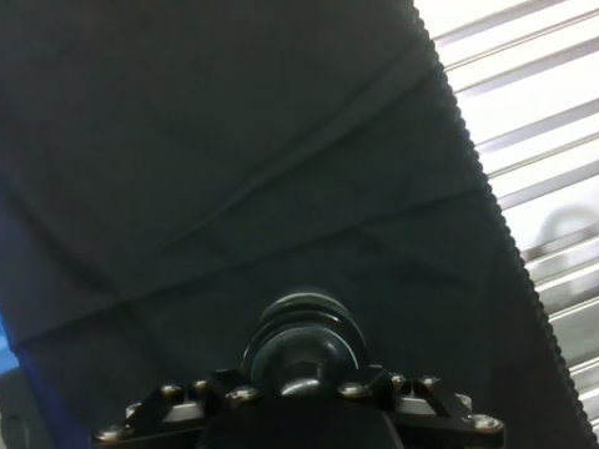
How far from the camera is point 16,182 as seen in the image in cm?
38.2

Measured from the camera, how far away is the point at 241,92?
15.05 inches

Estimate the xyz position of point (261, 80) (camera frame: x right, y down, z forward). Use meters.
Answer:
(-0.026, -0.098, 0.382)

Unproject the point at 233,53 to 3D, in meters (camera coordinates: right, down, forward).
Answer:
(-0.044, -0.116, 0.382)

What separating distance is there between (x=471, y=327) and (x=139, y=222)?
236mm

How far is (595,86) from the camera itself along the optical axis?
38.4 centimetres

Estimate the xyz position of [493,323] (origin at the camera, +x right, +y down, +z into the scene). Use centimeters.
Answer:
(13.2, 6.7, 38.3)

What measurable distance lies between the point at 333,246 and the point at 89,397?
19.2 cm

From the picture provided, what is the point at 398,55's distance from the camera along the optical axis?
1.254 feet

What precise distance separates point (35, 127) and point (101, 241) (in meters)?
0.088

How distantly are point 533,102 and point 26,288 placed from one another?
364 millimetres

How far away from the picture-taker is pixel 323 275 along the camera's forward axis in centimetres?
38.2

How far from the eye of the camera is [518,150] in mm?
383

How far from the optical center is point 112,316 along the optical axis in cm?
38.2

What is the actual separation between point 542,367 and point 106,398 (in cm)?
29.4

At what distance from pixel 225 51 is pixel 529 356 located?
11.50 inches

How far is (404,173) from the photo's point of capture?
1.255ft

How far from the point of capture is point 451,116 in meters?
0.383
